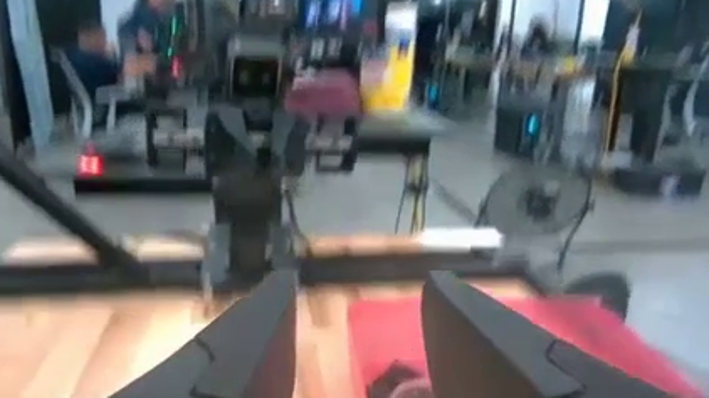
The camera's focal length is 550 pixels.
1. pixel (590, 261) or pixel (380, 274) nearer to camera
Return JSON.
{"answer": "pixel (380, 274)"}
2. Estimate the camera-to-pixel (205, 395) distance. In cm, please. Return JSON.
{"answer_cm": 5.8}
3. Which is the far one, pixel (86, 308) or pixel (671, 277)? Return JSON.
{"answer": "pixel (671, 277)"}
